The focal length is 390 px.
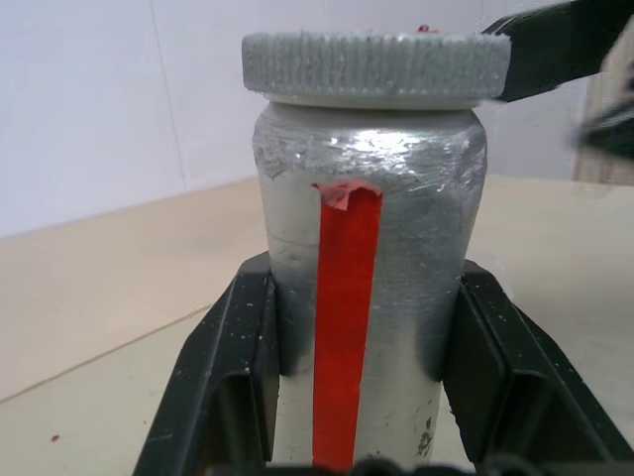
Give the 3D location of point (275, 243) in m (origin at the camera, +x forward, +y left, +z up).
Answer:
(0.072, 0.008, -0.001)

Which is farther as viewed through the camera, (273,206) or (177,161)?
(177,161)

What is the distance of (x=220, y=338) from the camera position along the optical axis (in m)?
0.064

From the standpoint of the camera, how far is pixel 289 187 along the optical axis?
65mm

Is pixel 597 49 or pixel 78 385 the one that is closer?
pixel 597 49

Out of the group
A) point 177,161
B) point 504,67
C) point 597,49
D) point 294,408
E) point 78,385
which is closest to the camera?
point 504,67

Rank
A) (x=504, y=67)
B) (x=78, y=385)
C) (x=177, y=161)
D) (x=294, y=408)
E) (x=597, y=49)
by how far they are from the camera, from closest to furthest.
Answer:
(x=504, y=67) < (x=294, y=408) < (x=597, y=49) < (x=78, y=385) < (x=177, y=161)

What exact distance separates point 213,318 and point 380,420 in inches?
1.57

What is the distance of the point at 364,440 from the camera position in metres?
0.080

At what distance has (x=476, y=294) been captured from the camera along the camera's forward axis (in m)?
0.073

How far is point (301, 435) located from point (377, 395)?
2.2 cm

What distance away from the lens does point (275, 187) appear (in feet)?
0.222

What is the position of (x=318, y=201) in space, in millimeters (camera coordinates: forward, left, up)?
(63, 0, 6)

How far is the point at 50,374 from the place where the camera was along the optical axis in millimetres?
242

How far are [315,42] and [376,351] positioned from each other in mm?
52

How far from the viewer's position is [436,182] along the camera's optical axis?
0.200 feet

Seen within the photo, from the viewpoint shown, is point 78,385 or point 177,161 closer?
point 78,385

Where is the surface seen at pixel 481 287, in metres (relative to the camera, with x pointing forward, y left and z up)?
(0.075, -0.032, -0.009)

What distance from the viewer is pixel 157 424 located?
0.185ft

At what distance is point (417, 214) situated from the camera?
6.1 centimetres
